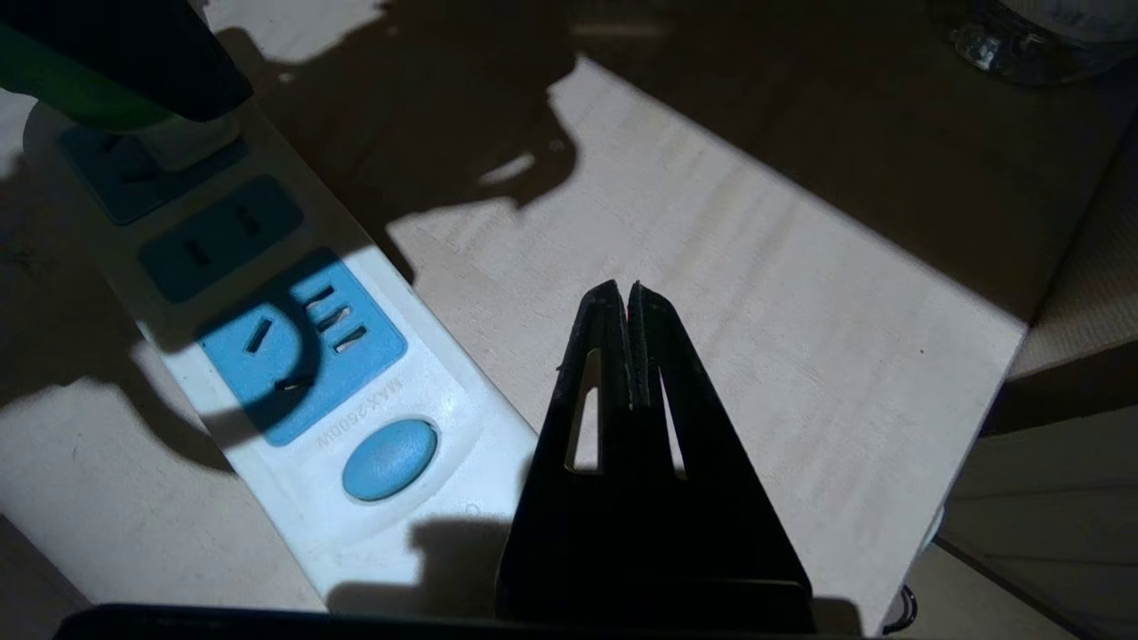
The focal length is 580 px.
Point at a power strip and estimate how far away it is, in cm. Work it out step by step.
Position in the image: (377, 443)
Endpoints: (177, 379), (374, 244)
Span in the image = √((374 - 177)² + (379 - 244)²) = 239 px
True span ≈ 5.3 cm
Depth = focal length × true span / span in the image = 580 × 5.3 / 239 = 12.9 cm
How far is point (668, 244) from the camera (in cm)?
17.8
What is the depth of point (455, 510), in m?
0.125
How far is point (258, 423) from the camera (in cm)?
12.8
